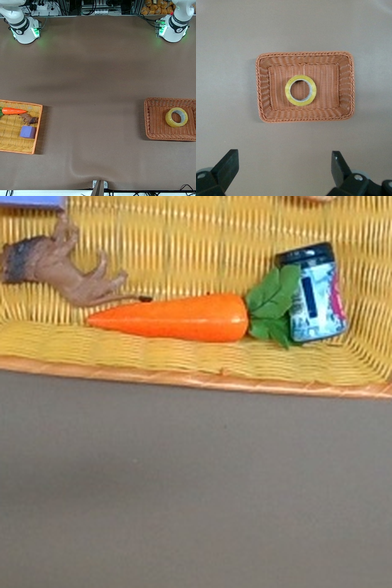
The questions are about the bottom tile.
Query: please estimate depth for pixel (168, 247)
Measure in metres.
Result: 0.590m
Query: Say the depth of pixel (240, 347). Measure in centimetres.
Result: 58.9cm
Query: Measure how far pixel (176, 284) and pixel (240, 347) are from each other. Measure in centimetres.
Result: 8.1cm
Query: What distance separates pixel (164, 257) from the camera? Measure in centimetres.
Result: 59.1cm
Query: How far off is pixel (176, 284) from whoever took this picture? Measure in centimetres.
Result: 59.6cm
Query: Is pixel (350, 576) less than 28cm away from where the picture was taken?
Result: no
